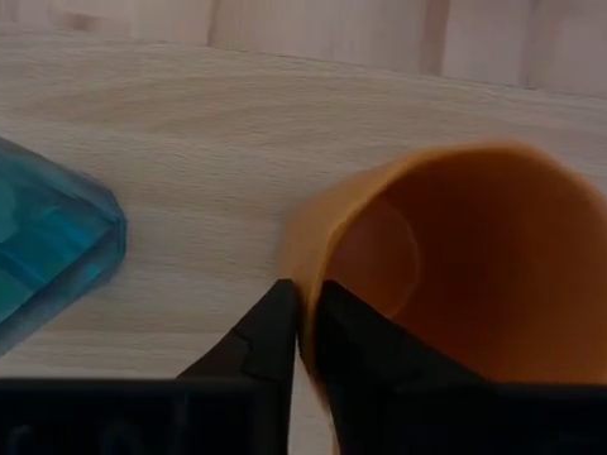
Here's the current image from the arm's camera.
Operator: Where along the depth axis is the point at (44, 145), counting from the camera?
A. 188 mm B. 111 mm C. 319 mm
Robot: A
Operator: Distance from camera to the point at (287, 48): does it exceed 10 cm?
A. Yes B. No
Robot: A
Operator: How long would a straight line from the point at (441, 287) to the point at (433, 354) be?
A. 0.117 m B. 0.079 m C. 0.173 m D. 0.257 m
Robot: A
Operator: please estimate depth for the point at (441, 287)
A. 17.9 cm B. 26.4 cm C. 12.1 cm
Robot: A
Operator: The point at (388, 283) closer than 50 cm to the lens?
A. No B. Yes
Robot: B
